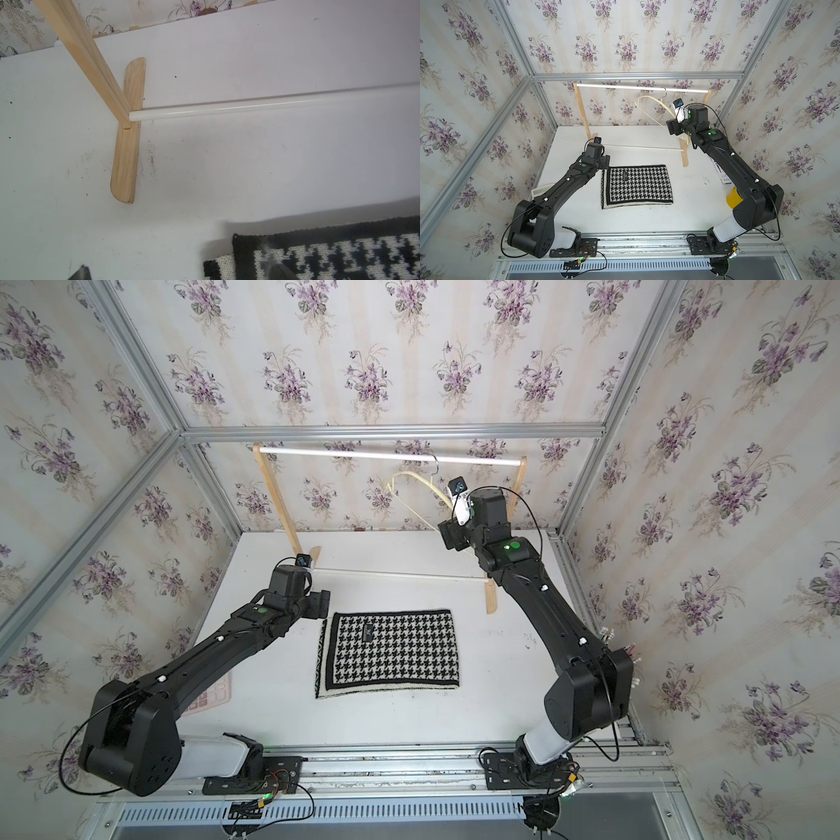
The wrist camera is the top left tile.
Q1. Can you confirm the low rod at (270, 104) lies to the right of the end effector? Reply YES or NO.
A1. YES

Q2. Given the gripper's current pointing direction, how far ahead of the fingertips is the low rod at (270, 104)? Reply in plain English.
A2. In the pointing direction, the distance still to close between the jaws and the low rod at (270, 104) is 8.6in.

